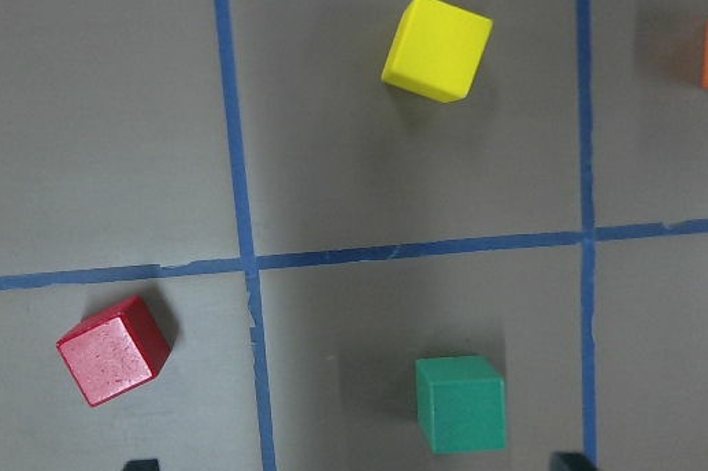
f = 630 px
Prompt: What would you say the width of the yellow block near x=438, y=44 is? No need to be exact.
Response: 49 millimeters

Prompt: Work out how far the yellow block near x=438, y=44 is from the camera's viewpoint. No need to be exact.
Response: 352 millimeters

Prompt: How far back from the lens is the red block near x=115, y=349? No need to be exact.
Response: 376 millimeters

